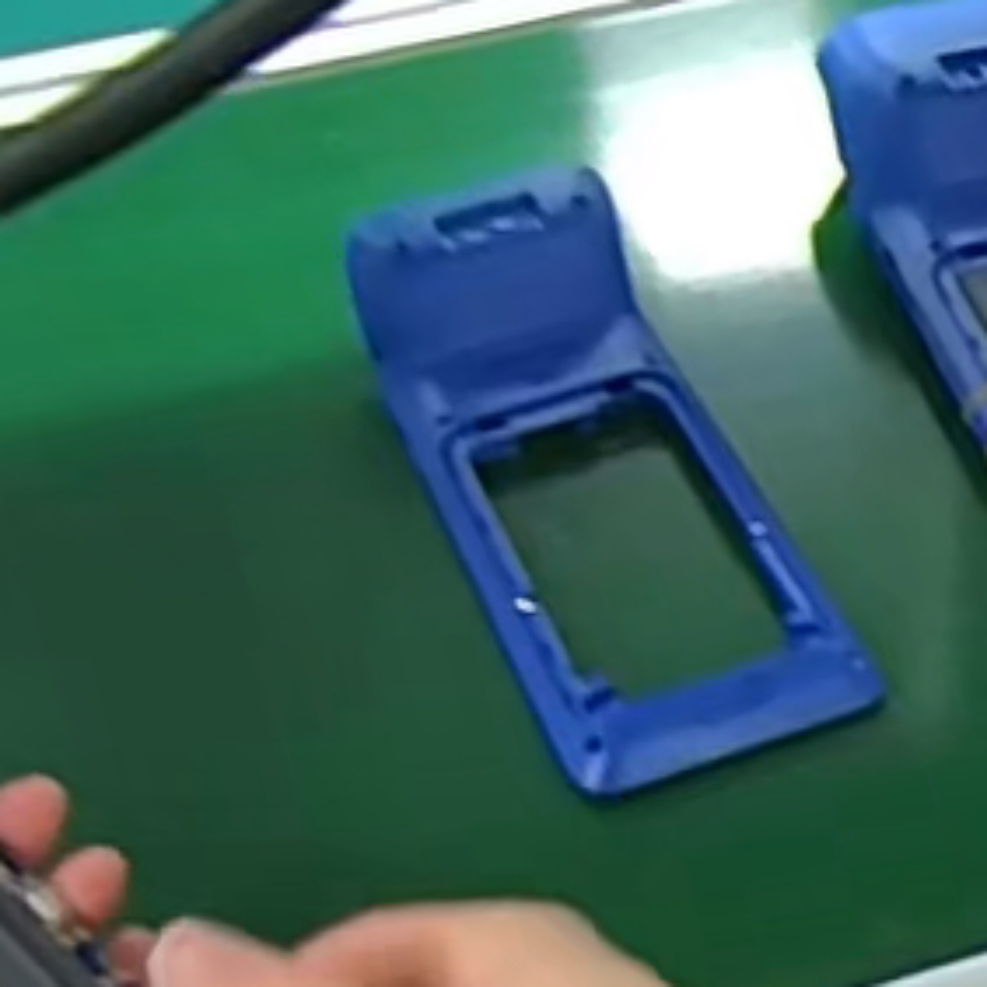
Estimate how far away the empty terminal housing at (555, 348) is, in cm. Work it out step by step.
Endpoints: (443, 193), (729, 759)
Physical size ≈ 17.1 cm
Size in the image = sqrt((729 - 443)^2 + (759 - 193)^2) = 634 px
Focal length ≈ 1940 px
Distance = focal length * physical size / size in the image = 1940 * 17.1 / 634 = 52.3 cm
